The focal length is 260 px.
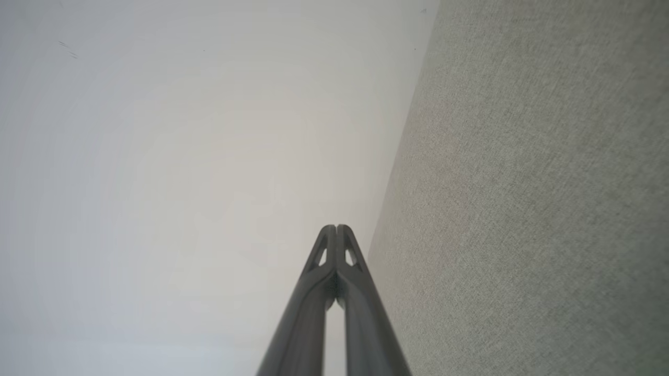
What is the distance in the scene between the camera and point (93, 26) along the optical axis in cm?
41.8

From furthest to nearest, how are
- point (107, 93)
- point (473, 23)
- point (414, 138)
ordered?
point (107, 93) > point (414, 138) > point (473, 23)

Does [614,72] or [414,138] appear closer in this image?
[614,72]

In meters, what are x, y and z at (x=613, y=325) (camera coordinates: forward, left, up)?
(0.103, -0.119, -0.059)

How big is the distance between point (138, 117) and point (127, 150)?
0.085 meters

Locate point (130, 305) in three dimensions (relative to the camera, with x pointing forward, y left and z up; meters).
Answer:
(0.773, 0.624, -0.364)

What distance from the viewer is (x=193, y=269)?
2.391 ft

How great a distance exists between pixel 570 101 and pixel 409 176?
0.199m

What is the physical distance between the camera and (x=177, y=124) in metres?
0.526

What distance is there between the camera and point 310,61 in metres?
0.506

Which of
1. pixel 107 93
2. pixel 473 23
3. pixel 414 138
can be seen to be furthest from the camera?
pixel 107 93

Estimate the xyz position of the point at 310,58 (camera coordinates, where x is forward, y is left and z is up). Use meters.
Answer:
(0.503, 0.046, 0.250)

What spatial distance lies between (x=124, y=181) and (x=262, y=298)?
513 millimetres

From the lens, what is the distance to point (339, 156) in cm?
61.0

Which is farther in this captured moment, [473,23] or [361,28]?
[361,28]

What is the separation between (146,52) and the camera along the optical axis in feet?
1.475

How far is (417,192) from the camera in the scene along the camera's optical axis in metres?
0.292

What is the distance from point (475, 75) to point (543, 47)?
2.47 inches

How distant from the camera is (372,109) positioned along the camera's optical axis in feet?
1.848

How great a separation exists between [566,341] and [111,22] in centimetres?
67.5

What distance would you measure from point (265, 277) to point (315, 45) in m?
0.640

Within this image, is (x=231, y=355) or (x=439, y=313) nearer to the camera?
(x=439, y=313)

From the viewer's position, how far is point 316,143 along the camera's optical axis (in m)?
0.587
